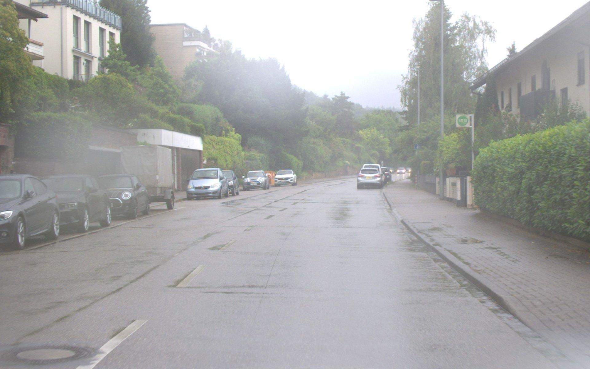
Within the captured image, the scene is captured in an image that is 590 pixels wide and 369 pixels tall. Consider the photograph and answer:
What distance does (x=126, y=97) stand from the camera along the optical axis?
196ft

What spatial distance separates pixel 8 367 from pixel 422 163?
2822 inches

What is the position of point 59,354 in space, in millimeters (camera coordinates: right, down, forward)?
(-1917, 1416, 8628)

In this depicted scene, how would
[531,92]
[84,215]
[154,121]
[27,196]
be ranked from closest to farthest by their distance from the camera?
[27,196]
[84,215]
[531,92]
[154,121]

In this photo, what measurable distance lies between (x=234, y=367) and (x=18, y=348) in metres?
2.14

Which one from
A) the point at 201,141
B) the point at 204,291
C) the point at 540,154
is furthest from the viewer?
the point at 201,141

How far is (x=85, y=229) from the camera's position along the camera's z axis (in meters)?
26.9

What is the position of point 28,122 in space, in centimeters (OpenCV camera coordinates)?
(-989, -215, 3938)

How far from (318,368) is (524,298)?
4.32m

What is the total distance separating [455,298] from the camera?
474 inches

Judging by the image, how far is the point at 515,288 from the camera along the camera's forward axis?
12.5 metres

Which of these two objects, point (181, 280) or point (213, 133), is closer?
point (181, 280)

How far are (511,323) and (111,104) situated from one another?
169 feet

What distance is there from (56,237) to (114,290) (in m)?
11.7

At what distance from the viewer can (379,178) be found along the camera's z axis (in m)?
76.1

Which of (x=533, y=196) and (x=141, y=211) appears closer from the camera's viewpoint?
(x=533, y=196)

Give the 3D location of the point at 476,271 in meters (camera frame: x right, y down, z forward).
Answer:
(2.64, 1.30, 15.17)

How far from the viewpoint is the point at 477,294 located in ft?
40.7

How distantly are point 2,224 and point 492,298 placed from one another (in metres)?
11.1

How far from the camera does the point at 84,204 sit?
1016 inches

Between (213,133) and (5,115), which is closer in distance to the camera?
(5,115)

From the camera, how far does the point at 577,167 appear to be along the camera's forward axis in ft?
58.7

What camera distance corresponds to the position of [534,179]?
74.2 feet
